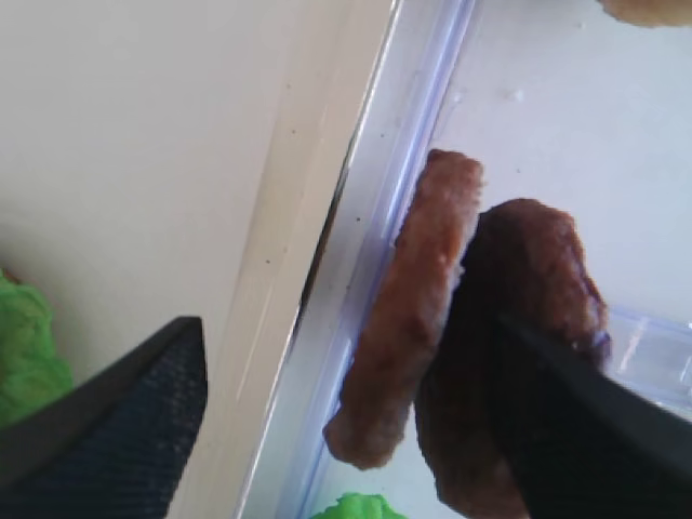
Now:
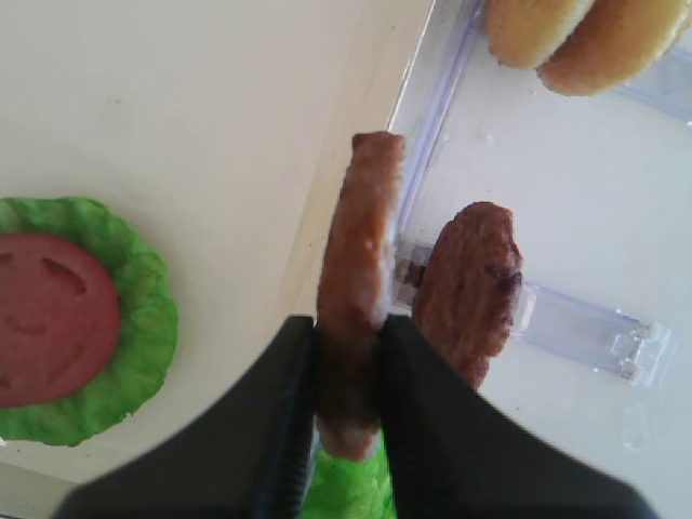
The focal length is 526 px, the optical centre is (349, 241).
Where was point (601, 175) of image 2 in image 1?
[675, 143]
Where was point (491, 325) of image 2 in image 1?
hidden
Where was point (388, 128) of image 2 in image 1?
[373, 86]
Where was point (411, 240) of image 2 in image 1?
hidden
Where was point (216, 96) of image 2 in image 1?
[110, 47]
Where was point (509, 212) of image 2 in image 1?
[570, 219]
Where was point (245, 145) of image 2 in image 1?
[161, 120]
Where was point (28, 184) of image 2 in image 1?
out of view
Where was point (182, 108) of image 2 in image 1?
[58, 67]
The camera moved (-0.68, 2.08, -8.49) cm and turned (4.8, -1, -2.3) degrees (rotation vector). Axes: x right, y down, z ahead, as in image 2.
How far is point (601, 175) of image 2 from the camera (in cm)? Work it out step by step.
In image 1: (675, 143)
Lens distortion: small
Corrected for the turn = (675, 143) rotated by (-4.8, 1, 2.3) degrees = (687, 200)
Disparity in x = 687 - 601 = 86 px
Pixels from centre = 687 - 349 = 338 px
Depth = (focal length * move right - pixels from centre * move ahead) / disparity = (526 * (-0.68) - 338 * (-8.49)) / 86 = (-357.68 - (-2869.62)) / 86 = 2511.94 / 86 = 29.2 cm
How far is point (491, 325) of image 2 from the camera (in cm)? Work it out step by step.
In image 1: hidden, so can't triangulate
Estimated depth ≈ 19.5 cm
